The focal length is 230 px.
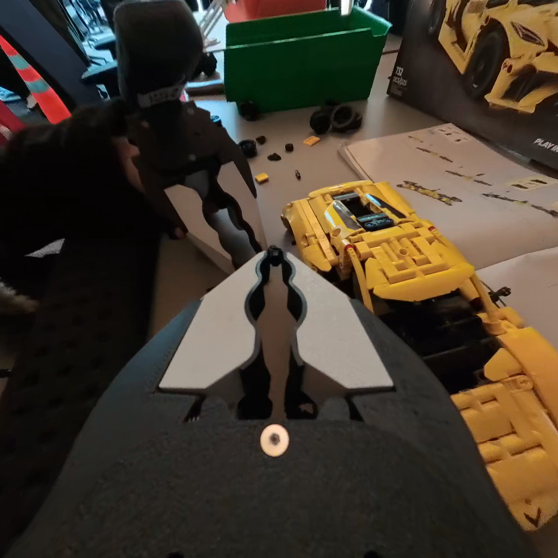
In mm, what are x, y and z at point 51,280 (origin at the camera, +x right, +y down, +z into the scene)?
(-227, 2, 233)

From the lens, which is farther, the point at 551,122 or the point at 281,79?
the point at 281,79

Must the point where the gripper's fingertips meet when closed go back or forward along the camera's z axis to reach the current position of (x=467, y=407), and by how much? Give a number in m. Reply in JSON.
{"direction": "back", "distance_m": 0.021}

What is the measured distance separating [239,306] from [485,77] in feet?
1.583

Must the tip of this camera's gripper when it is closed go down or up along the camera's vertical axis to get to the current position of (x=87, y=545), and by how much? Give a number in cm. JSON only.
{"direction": "down", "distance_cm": 5.8}

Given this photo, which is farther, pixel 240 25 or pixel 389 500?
pixel 240 25

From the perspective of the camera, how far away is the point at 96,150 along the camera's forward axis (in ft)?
0.737

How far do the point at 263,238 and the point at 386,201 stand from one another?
122mm

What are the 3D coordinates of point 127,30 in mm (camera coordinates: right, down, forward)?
(-78, -128, 120)

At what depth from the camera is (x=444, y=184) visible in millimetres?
296

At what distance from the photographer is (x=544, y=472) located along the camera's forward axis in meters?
0.115

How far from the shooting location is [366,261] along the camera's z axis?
0.526 ft

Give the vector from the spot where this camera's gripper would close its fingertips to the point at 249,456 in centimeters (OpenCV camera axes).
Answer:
(-0.5, 5.1, -10.5)

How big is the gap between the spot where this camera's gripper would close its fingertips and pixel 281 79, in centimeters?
44.3

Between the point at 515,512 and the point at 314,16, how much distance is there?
0.785 meters

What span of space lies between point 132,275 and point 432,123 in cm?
50.9

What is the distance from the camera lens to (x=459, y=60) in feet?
1.136

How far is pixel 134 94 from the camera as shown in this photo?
6.56 inches

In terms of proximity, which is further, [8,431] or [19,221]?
[19,221]

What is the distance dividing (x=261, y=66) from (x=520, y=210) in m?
0.438

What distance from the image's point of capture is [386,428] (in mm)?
55

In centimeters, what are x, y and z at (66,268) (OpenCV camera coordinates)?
(-21.8, -1.0, 24.1)

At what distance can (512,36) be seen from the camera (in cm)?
29.0

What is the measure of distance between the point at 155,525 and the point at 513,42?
523 millimetres

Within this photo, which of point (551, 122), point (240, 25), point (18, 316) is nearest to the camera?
point (18, 316)

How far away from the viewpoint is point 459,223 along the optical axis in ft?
0.797

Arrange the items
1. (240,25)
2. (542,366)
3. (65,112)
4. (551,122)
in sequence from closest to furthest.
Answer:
(542,366)
(551,122)
(240,25)
(65,112)
